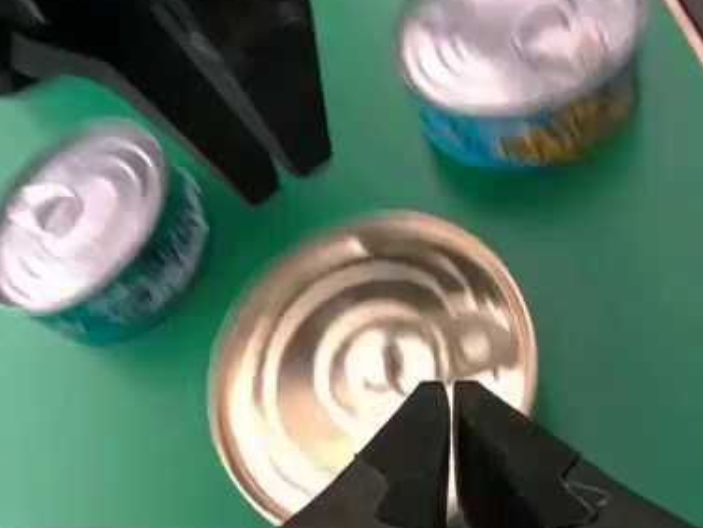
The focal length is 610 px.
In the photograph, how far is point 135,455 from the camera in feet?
0.70

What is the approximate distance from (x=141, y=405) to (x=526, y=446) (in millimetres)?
181

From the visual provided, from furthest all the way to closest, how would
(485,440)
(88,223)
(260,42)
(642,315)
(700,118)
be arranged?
(88,223)
(700,118)
(642,315)
(260,42)
(485,440)

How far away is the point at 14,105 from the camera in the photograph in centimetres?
35.5

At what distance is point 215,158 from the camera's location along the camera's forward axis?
7.19 inches

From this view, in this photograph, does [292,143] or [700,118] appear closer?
[292,143]

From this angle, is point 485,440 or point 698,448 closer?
point 485,440

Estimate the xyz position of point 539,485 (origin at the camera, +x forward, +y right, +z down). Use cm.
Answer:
(6.4, 2.1, 2.5)

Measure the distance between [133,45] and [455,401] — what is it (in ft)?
0.47

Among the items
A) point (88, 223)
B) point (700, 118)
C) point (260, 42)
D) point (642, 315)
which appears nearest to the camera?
point (260, 42)

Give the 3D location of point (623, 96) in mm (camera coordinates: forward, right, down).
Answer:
(197, 90, -55)

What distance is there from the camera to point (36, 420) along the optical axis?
0.24m

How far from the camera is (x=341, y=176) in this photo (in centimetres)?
24.2

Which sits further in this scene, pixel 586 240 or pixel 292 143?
pixel 586 240

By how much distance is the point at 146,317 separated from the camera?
234 mm

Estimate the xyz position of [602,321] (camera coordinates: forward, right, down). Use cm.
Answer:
(17.6, 7.6, 1.7)

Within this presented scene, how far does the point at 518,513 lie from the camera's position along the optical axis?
0.06 m

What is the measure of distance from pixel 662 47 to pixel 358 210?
0.412ft

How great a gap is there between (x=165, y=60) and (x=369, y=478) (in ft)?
0.50

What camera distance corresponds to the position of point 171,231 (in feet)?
0.75

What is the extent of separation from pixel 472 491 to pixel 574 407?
3.79 inches

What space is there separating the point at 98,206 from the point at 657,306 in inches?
7.87

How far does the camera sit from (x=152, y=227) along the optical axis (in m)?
0.22
